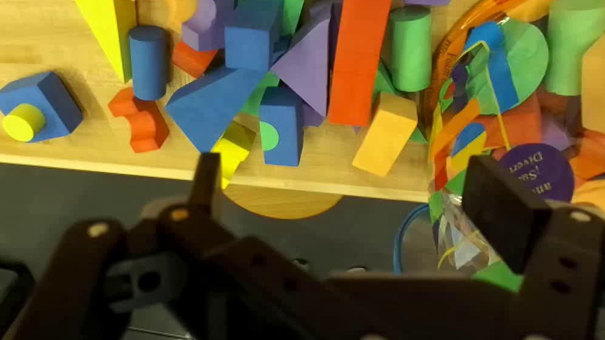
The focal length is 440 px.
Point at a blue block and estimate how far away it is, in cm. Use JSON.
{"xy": [40, 91], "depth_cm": 52.6}
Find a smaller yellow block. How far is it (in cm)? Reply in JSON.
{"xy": [23, 121], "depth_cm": 52.6}
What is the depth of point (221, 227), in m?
0.109
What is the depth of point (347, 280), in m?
0.094
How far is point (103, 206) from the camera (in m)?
2.250
